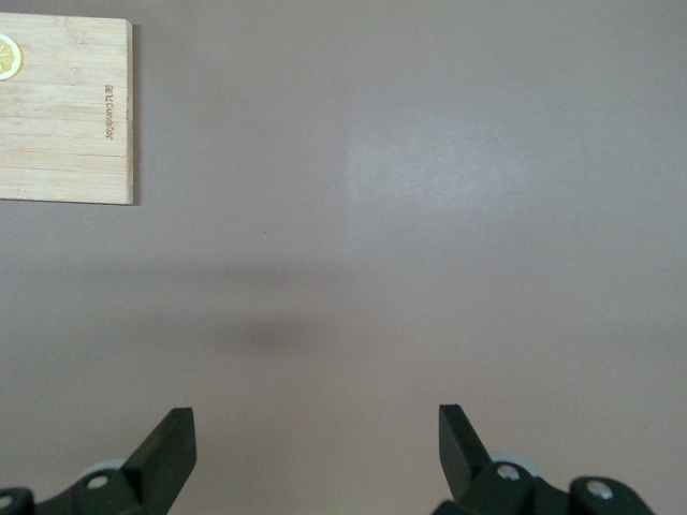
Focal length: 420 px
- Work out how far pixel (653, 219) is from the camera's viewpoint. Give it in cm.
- About 56.5 cm from the camera.
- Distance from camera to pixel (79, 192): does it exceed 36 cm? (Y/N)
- Y
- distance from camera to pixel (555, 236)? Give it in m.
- It's about 0.571 m away.
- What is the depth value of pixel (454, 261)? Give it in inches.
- I'd estimate 22.7 in.
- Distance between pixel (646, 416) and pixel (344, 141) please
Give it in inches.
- The distance is about 23.1 in.
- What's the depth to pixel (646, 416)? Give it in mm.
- Its depth is about 597 mm.
